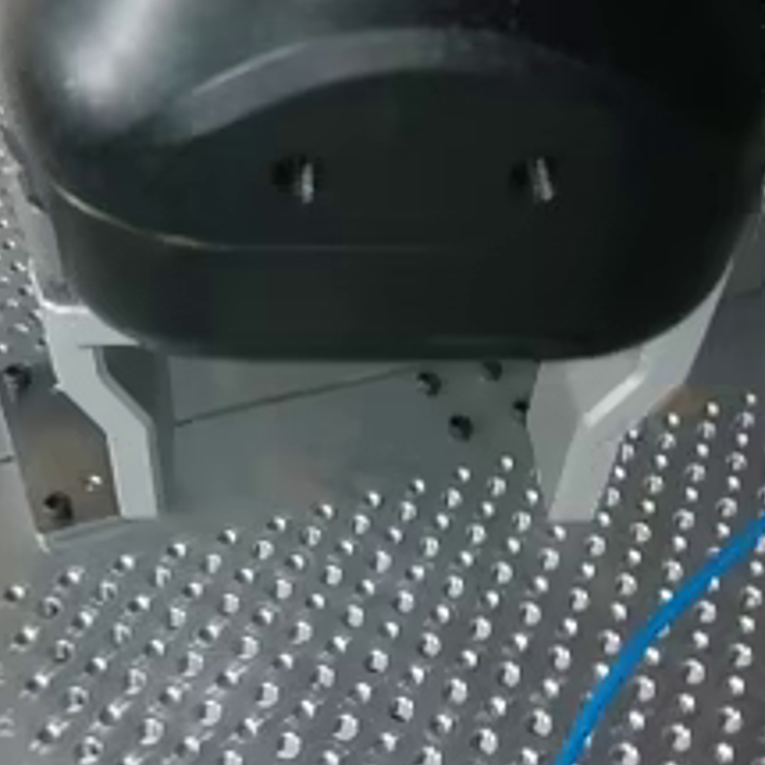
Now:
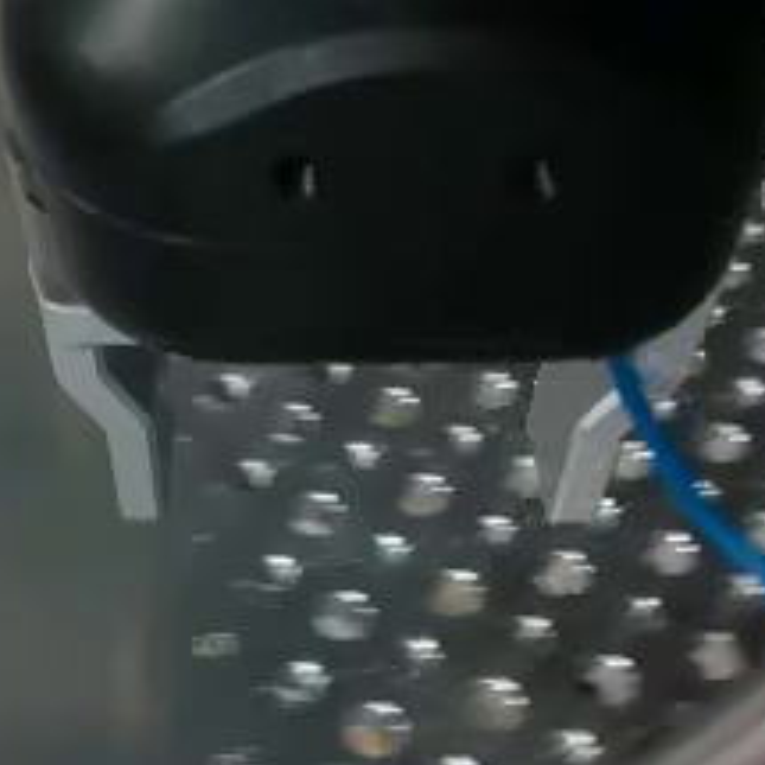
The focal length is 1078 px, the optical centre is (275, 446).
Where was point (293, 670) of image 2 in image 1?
out of view
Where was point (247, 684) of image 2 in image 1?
out of view
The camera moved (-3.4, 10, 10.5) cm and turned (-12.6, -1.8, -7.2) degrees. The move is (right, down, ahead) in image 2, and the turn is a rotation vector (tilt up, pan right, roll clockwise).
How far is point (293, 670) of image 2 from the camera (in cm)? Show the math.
Same point in image 1: out of view, so can't triangulate
Estimated depth ~ 17.7 cm
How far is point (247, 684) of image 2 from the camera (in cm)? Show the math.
Same point in image 1: out of view, so can't triangulate
Estimated depth ~ 17.5 cm
